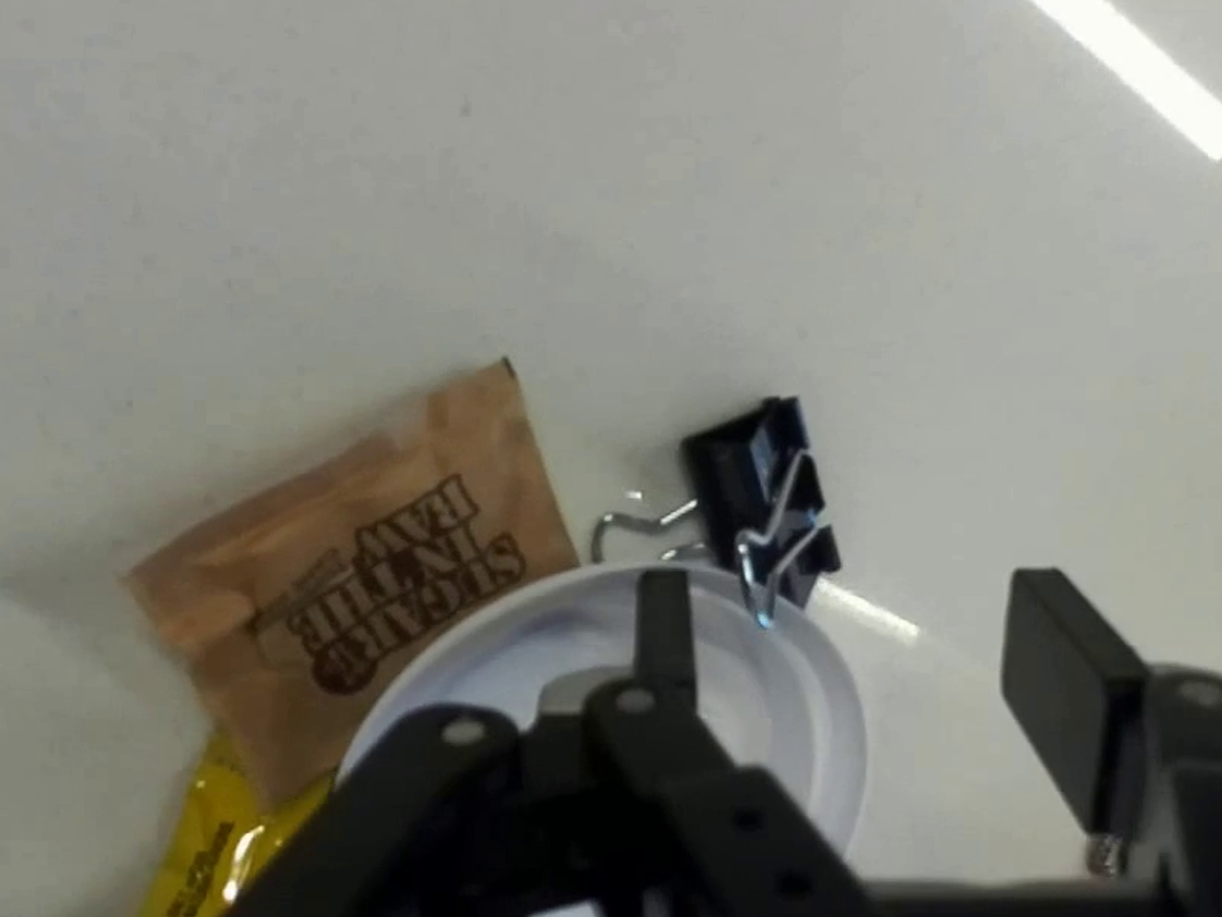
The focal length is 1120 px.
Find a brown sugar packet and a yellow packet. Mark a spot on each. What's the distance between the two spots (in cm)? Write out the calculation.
Brown sugar packet: pixel (358, 578), depth ≈ 16.3 cm
Yellow packet: pixel (197, 868), depth ≈ 16.6 cm
Offset across the image ≈ 5.0 cm
Depth offset = 16.6 - 16.3 = 0.3 cm
Distance = sqrt(offset across the image^2 + depth offset^2) = sqrt(5.0^2 + 0.3^2) = 5.0 cm
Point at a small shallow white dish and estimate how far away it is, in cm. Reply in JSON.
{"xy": [837, 723], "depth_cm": 19.6}
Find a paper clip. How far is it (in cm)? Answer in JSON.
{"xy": [755, 471], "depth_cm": 18.4}
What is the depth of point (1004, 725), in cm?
22.4
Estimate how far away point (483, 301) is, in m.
0.169
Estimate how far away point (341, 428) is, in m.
0.165
